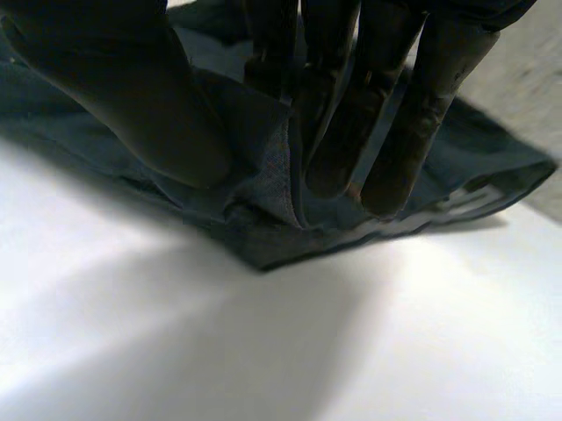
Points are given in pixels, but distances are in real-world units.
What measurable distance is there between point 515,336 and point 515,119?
1.339 feet

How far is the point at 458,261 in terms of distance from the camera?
0.26 meters

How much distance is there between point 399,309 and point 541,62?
18.59 inches

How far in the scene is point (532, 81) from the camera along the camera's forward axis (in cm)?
47.3

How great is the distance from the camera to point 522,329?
210 millimetres

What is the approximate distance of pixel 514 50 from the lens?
48.0 cm

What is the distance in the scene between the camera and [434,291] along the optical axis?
21.4 centimetres

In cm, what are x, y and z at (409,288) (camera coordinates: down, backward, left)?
(4.9, -20.8, -8.0)

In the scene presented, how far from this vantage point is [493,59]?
49.7 cm

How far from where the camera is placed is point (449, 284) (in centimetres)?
22.6

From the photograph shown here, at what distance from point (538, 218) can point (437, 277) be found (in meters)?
0.30

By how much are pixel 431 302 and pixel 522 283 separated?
11.1 cm

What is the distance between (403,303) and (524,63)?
1.530ft

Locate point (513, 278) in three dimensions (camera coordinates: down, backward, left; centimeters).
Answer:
(5.5, -26.5, -18.2)

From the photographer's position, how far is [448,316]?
19.8cm

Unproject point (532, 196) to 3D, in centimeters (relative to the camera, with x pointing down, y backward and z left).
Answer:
(-1.6, -49.4, -36.7)

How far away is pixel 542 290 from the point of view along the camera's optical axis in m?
0.26
